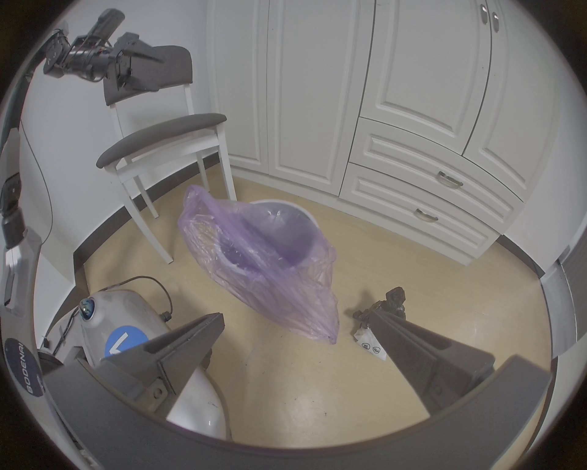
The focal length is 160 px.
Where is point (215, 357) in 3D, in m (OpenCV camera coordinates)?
(-0.213, 0.330, 0.337)

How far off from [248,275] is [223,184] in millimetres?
852

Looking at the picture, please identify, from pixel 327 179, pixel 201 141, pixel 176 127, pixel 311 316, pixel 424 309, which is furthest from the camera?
pixel 327 179

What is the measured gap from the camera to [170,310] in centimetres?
40.4

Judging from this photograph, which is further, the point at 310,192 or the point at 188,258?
the point at 310,192

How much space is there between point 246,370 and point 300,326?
0.851ft

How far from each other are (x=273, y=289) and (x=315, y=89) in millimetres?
674

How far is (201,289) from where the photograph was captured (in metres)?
0.468

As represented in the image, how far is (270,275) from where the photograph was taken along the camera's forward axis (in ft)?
0.804

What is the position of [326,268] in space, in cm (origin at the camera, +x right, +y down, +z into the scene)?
(5.4, 5.3, 25.1)

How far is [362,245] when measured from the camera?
2.107 feet

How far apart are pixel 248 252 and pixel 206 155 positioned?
1.140 meters

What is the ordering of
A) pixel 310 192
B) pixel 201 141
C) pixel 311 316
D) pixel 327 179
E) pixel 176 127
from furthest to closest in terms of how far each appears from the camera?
1. pixel 310 192
2. pixel 327 179
3. pixel 201 141
4. pixel 176 127
5. pixel 311 316

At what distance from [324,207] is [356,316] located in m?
0.558

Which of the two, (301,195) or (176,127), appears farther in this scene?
(301,195)

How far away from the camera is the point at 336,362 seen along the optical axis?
349 millimetres

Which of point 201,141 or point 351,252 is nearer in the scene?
point 201,141

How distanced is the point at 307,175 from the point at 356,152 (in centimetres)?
25.8

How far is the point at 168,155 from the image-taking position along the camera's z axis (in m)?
0.340

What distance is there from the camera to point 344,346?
0.378 metres

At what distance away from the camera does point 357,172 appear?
1.993ft

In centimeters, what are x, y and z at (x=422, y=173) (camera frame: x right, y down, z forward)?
(48.1, -23.2, 46.6)

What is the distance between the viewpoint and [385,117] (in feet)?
1.368
